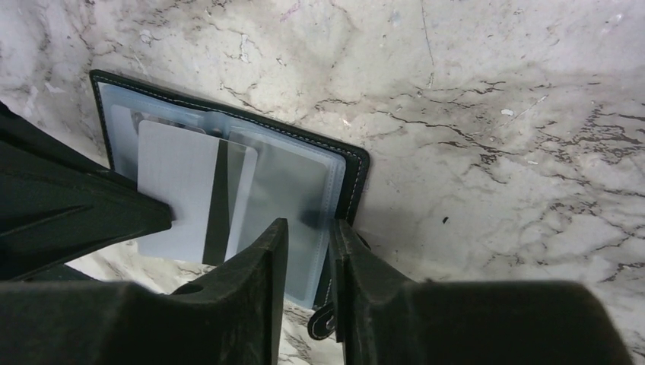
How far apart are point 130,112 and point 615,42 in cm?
21.2

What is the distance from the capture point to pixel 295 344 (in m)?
0.218

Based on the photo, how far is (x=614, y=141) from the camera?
10.6cm

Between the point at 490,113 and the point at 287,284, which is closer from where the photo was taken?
the point at 490,113

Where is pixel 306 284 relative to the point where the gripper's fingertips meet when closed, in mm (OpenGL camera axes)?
(-4, -36, -32)

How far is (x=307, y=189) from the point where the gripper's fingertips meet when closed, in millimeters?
18

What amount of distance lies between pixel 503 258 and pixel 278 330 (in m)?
0.096

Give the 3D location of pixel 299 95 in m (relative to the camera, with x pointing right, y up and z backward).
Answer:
(-0.011, 0.039, -0.143)

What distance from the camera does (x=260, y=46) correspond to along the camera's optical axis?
14.1cm

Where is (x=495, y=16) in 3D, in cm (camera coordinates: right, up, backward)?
(5.5, 5.4, -10.5)

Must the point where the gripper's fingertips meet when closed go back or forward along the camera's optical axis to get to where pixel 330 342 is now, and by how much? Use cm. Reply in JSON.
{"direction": "forward", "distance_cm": 5.4}

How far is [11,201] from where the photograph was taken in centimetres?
13.6

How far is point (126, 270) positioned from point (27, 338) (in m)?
0.280

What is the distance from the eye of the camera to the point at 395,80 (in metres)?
0.125

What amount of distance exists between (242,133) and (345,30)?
0.222ft

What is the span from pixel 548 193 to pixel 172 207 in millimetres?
170

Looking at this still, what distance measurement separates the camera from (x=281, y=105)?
0.149 m

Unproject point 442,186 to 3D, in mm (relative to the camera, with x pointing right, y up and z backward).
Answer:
(48, -1, -135)

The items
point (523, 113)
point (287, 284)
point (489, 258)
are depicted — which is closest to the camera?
point (523, 113)

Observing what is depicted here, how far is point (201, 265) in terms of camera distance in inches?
8.81

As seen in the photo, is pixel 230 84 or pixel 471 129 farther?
pixel 230 84

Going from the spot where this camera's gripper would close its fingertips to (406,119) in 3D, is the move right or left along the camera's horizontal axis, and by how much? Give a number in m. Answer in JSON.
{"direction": "right", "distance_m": 0.039}

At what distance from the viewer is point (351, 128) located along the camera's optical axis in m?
0.140

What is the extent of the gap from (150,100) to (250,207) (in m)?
0.078

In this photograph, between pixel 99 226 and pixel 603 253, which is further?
pixel 99 226

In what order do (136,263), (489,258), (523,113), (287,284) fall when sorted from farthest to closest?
(136,263) → (287,284) → (489,258) → (523,113)

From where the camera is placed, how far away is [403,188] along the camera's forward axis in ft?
0.465
